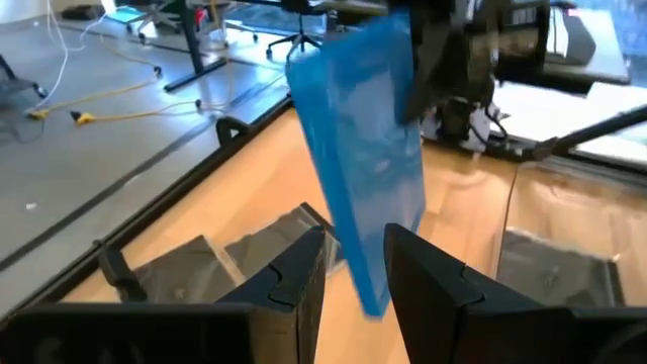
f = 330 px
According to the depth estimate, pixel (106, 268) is 0.404 metres from the camera.
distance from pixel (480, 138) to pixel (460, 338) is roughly 0.607 metres
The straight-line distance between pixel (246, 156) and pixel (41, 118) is 2.927 metres.
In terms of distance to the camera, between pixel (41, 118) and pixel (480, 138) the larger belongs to pixel (41, 118).
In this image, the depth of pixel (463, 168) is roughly 0.592 metres.
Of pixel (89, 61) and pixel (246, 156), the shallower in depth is pixel (246, 156).
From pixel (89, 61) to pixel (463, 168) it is 4.129 metres.
